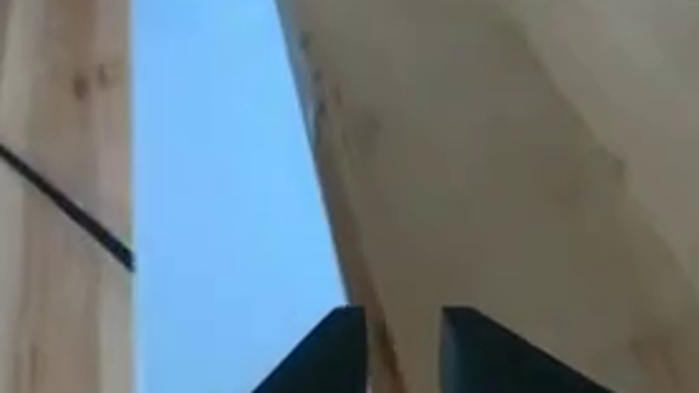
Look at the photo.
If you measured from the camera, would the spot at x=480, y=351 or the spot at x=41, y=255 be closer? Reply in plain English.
In this photo, of the spot at x=480, y=351 and the spot at x=41, y=255, the one closer to the camera is the spot at x=480, y=351.
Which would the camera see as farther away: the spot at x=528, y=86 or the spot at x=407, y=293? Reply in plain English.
Of the spot at x=528, y=86 and the spot at x=407, y=293, the one with the larger depth is the spot at x=528, y=86.
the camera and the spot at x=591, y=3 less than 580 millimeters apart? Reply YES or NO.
YES.
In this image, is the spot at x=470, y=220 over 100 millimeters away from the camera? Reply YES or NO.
YES.
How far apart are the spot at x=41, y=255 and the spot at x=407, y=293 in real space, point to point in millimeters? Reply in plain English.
The vector from the spot at x=41, y=255 to the spot at x=407, y=293 has a length of 129 millimeters.
